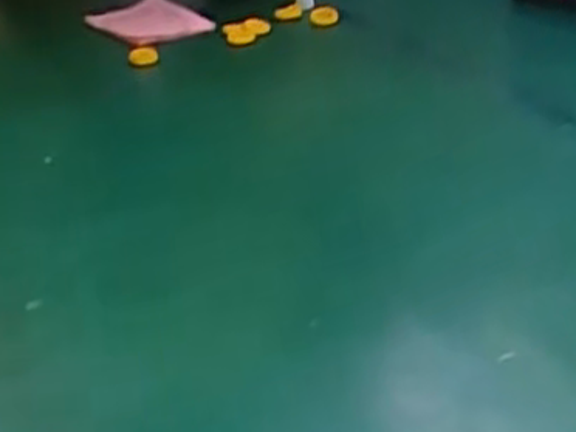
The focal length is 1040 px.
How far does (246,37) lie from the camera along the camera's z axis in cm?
83.4

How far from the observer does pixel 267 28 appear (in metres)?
0.840

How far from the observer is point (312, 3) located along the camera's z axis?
885mm

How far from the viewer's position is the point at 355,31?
34.86 inches

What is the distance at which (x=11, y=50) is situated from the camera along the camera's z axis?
85.8 centimetres

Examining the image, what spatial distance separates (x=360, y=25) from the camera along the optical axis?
36.06 inches
